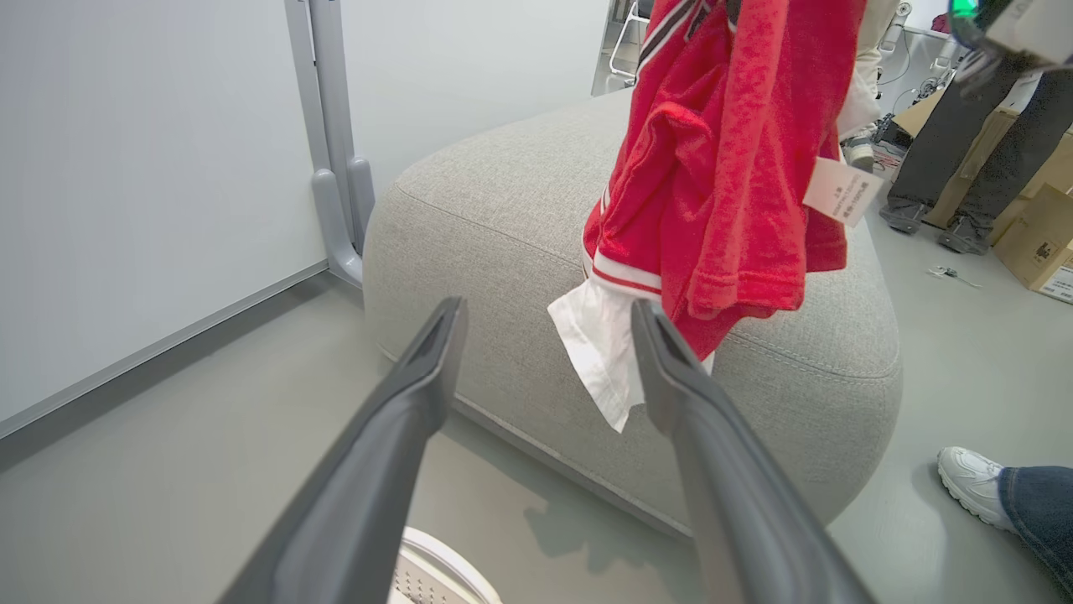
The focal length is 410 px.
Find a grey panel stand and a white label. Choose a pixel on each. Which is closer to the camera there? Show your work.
Grey panel stand: pixel (335, 210), depth ≈ 69.8 cm
White label: pixel (842, 193), depth ≈ 20.4 cm
Depths: 20.4 < 69.8
Answer: white label
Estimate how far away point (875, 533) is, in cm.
55.2
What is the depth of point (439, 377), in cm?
8.4
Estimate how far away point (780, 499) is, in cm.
6.0
